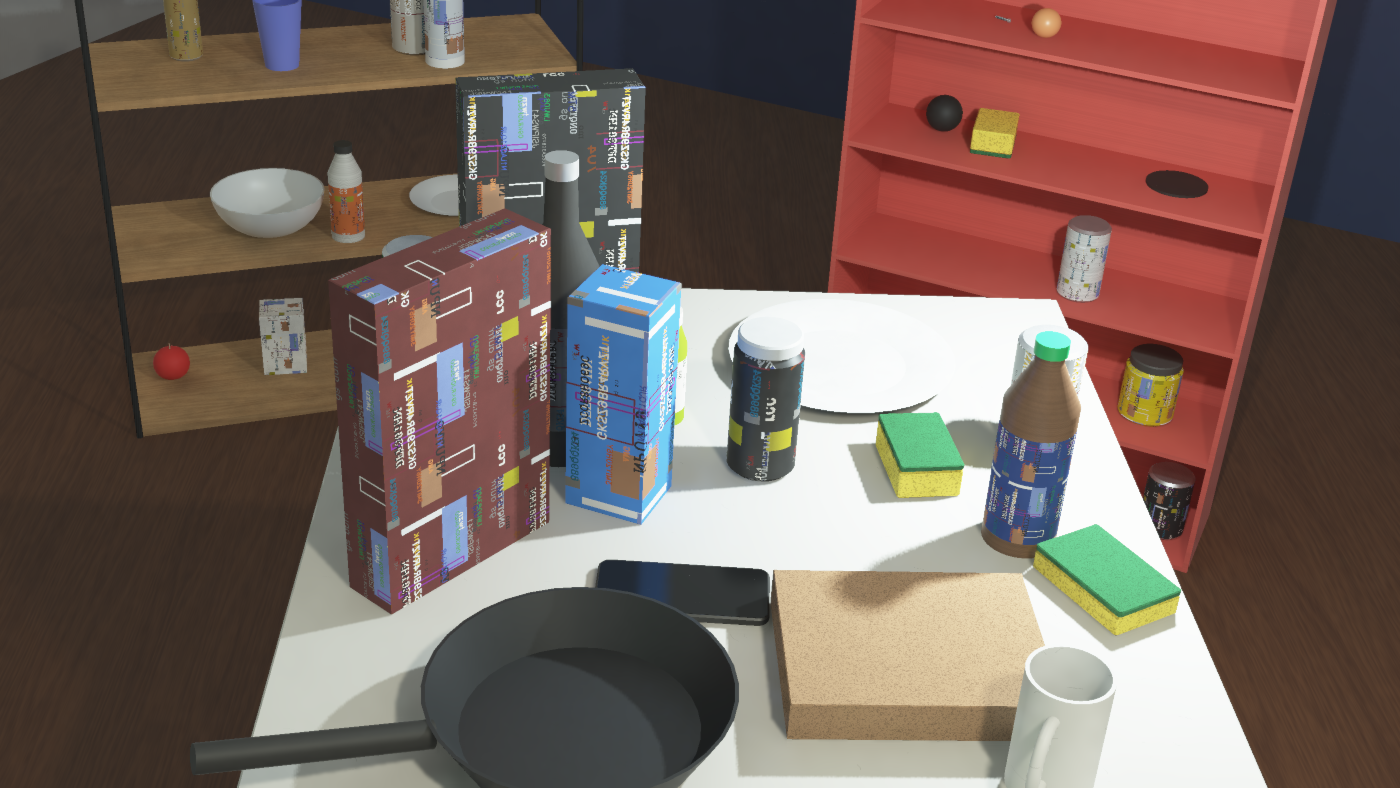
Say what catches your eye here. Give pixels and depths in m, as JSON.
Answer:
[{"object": "box", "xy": [621, 392], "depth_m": 1.497}, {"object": "bottle", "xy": [1032, 452], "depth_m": 1.488}]

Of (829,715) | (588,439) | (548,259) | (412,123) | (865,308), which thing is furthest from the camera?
(412,123)

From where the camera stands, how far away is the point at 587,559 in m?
1.512

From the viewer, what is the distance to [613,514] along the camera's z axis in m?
1.566

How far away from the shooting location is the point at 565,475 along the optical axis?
1.622m

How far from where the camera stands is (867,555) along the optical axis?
5.044 feet

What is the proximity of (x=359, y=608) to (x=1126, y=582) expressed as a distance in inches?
25.65

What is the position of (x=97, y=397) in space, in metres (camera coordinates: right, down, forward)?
(-1.066, 0.006, 3.050)

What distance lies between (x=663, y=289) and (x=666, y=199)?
2.410 meters

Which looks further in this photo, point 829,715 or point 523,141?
point 523,141

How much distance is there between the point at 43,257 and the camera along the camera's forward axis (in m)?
3.490

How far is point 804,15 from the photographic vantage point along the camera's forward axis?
13.937 ft

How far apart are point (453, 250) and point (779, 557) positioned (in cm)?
40.6

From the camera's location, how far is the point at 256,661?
2471mm

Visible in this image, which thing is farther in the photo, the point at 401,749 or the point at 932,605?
the point at 932,605

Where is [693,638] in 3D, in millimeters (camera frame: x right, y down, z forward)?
(-5, 194, 1371)

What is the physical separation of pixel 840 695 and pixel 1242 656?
57.59 inches

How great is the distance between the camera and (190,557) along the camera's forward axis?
2.670 m
